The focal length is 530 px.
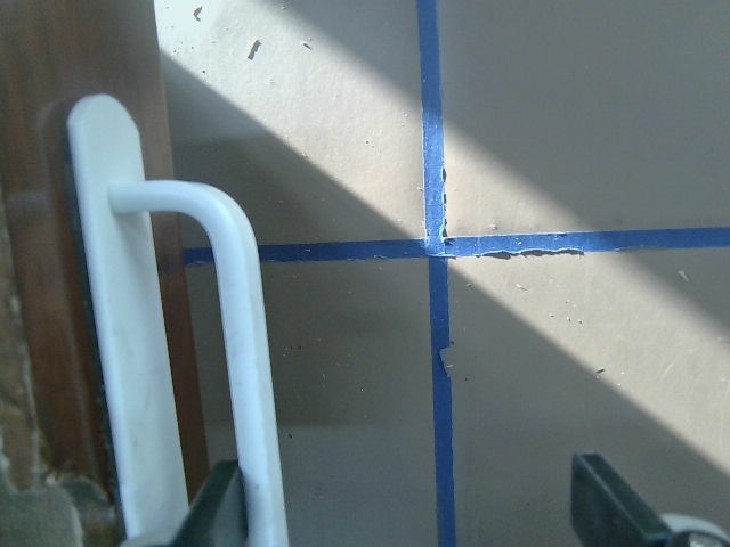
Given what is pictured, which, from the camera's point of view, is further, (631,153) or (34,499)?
(631,153)

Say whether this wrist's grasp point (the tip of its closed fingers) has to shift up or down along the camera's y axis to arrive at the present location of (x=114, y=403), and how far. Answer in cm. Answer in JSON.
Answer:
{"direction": "up", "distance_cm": 2.6}

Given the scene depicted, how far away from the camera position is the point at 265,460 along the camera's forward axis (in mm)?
133

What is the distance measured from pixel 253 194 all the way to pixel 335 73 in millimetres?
76

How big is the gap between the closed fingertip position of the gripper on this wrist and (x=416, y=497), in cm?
15.3

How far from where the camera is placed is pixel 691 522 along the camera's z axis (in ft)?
0.922

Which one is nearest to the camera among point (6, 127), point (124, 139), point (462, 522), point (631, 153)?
point (6, 127)

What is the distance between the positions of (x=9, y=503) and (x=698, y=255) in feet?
0.964

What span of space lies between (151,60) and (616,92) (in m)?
0.213

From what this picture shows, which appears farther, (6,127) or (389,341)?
(389,341)

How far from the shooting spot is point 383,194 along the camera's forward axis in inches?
10.94

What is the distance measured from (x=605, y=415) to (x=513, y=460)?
0.177 feet

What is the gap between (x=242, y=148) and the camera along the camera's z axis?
0.931ft

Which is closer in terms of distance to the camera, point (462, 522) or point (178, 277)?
point (178, 277)

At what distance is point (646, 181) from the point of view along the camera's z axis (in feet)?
0.861

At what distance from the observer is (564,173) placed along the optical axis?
26.6cm

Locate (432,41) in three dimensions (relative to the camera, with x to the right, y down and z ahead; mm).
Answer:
(33, -117, 266)

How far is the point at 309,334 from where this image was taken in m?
0.292

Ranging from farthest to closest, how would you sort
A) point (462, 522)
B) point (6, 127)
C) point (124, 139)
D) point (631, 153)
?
point (462, 522) > point (631, 153) > point (124, 139) > point (6, 127)

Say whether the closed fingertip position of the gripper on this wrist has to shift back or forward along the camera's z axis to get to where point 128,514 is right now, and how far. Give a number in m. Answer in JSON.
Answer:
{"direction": "back", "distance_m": 0.027}

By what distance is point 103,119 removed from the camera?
13.3 centimetres

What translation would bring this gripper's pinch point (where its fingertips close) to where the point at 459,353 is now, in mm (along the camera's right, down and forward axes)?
(37, -16, 123)

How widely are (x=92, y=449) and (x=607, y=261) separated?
24.1 cm

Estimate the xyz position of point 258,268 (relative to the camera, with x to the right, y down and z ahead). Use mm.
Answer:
(-27, -2, 134)

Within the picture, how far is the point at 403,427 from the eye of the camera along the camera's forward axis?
29.3cm

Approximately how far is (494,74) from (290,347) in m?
0.178

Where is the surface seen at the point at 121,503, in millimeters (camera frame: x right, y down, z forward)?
(-62, 57, 133)
